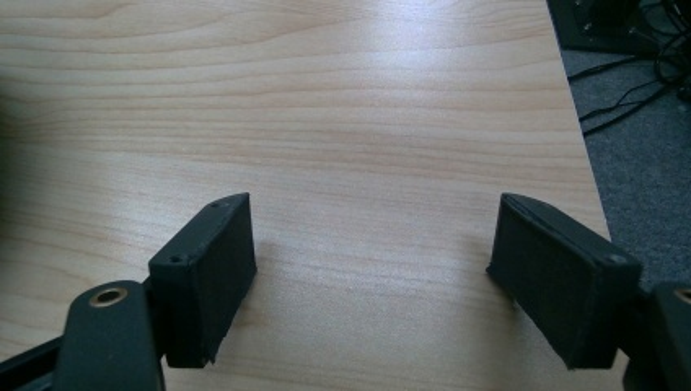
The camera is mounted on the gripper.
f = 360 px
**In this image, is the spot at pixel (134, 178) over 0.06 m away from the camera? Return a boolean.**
true

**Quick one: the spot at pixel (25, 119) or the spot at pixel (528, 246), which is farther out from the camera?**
the spot at pixel (25, 119)

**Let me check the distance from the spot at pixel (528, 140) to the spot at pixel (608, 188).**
1.038 m

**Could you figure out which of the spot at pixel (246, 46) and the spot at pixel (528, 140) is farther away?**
the spot at pixel (246, 46)

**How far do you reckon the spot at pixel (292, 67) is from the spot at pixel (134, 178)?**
0.074 m

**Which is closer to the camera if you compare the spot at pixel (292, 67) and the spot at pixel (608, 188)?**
the spot at pixel (292, 67)

